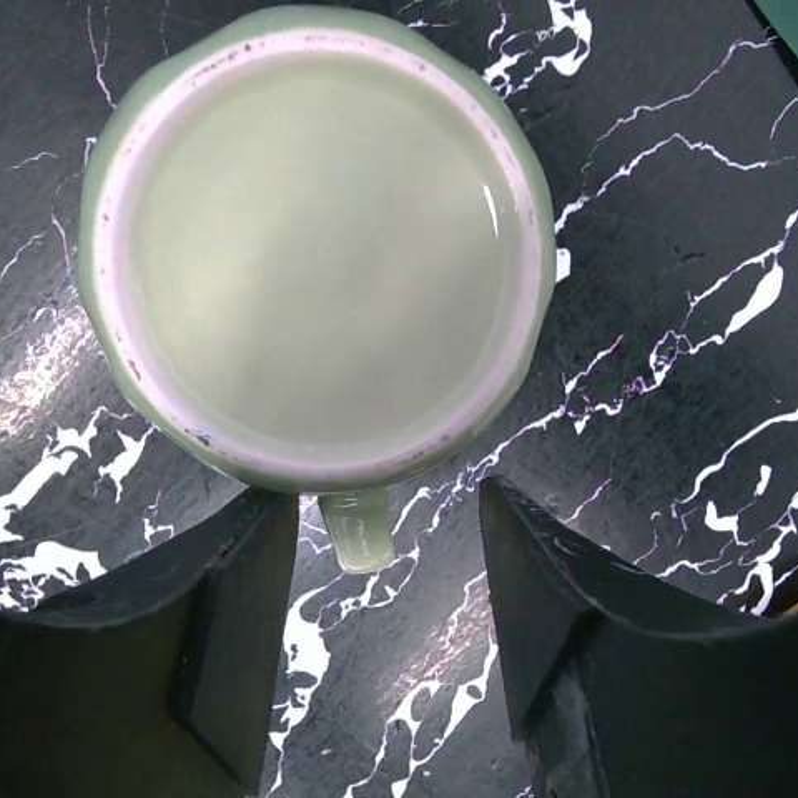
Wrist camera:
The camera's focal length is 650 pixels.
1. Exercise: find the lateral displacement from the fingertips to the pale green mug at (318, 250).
Left 10 millimeters.
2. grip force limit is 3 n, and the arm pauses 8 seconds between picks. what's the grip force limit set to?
3 n
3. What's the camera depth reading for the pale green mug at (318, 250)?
Approximately 96 millimeters.
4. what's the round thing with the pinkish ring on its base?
an upside-down mug
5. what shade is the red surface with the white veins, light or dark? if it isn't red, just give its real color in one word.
black
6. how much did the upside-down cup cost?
can't tell the price from a photo.
